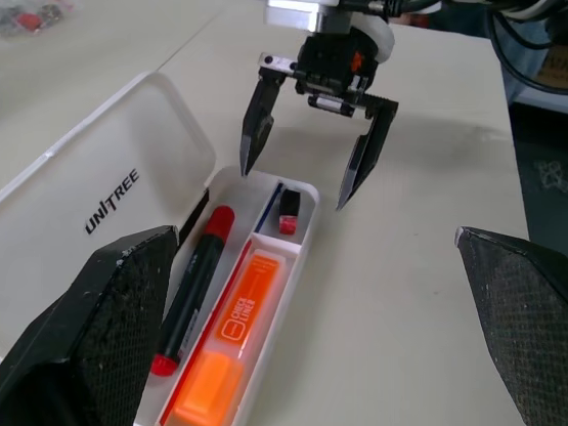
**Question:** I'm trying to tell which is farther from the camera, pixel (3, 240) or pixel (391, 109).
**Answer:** Pixel (391, 109) lies farther out.

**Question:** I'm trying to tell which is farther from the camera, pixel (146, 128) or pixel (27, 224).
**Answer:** Pixel (146, 128) lies farther out.

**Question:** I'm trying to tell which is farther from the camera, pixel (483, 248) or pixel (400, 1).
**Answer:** Pixel (400, 1) lies farther out.

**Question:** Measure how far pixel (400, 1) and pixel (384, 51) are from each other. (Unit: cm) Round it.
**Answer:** Estimated: 7 cm.

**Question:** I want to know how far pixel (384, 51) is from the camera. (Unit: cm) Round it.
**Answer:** The depth is 29 cm.

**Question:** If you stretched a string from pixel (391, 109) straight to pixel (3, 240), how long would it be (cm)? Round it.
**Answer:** Looks like 24 cm.

